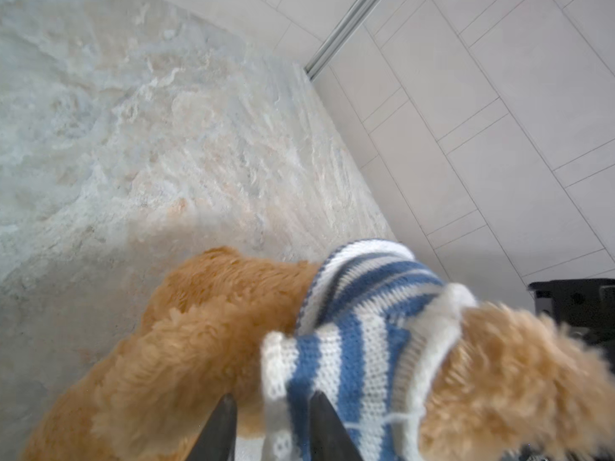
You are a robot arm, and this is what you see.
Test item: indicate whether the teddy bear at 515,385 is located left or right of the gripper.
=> right
